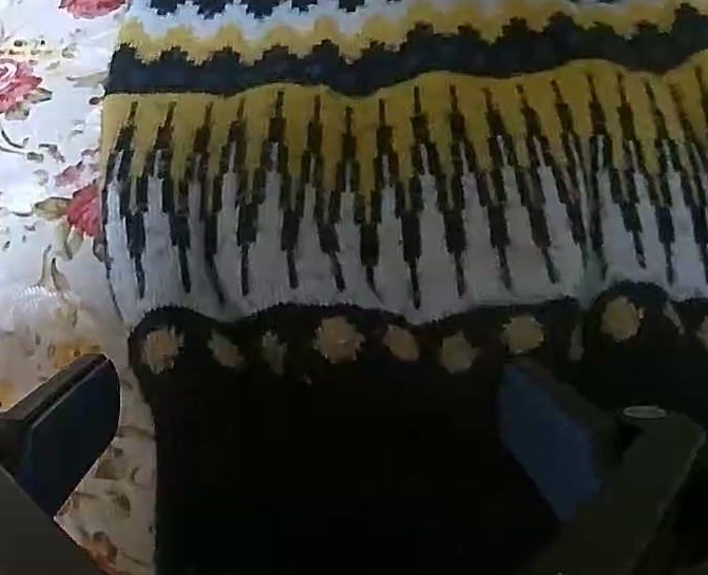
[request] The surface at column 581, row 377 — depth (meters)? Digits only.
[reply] 0.177
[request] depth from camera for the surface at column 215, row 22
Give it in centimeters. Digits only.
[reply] 24.2
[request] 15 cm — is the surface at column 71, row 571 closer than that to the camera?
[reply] Yes.
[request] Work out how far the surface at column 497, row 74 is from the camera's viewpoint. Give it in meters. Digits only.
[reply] 0.231
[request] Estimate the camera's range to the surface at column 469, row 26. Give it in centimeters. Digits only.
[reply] 24.1
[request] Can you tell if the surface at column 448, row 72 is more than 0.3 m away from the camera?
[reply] No.
